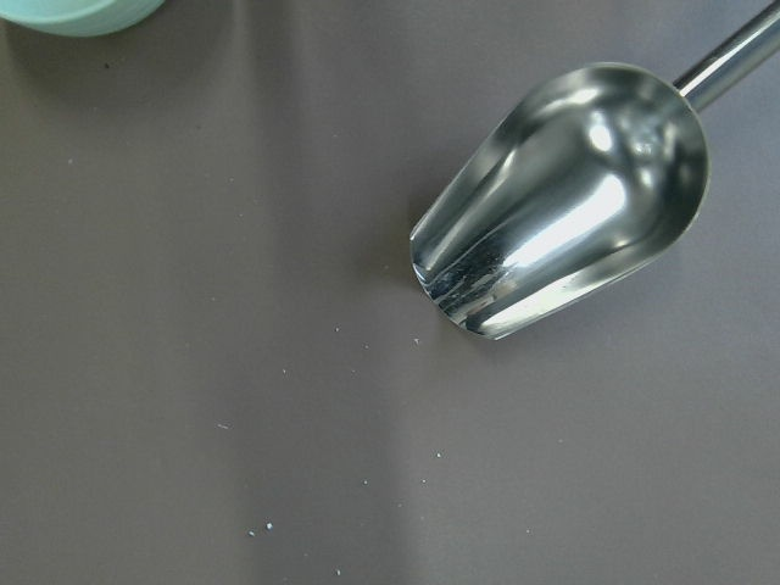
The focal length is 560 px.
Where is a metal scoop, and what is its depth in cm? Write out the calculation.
Pixel: (567, 201)
Endpoints: (565, 75), (656, 254)
Span in the image = √((656 − 565)² + (254 − 75)²) = 201 px
True span ≈ 9.6 cm
Distance = focal length × true span / span in the image = 560 × 9.6 / 201 = 26.7 cm
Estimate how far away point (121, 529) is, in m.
0.320
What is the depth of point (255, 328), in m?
0.313
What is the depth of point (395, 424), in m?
0.307
